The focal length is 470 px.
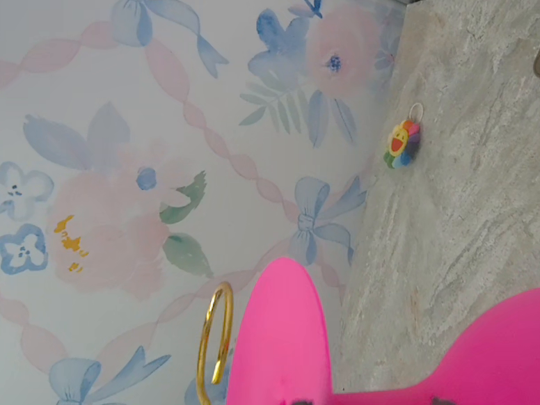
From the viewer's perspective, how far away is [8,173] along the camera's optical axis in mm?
674

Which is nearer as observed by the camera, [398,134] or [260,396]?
[260,396]

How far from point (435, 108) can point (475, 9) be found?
130 millimetres

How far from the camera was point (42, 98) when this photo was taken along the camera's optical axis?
26.21 inches

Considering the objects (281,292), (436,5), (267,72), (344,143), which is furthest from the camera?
(344,143)

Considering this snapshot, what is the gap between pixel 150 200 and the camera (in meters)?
0.722

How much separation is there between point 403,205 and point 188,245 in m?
0.324

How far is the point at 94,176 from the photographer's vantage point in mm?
698

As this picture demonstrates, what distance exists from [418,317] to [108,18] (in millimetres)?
541

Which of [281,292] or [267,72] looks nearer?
[281,292]

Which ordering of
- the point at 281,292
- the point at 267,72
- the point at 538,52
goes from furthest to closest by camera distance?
1. the point at 267,72
2. the point at 538,52
3. the point at 281,292

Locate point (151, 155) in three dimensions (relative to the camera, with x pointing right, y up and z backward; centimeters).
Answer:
(-15.7, 6.5, -70.9)

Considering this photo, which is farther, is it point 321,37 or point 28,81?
point 321,37

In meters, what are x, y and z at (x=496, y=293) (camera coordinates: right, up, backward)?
(0.229, -0.087, -0.445)

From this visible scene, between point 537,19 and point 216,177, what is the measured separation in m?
0.489

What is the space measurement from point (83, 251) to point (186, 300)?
155 millimetres

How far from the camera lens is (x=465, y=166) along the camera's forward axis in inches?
20.25

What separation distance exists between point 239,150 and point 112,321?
28.3cm

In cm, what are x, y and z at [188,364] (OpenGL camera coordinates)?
(-11.2, -22.7, -78.8)

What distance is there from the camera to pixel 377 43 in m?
0.751

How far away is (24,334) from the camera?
720 millimetres

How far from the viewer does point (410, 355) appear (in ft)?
1.899

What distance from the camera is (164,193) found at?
0.725 m
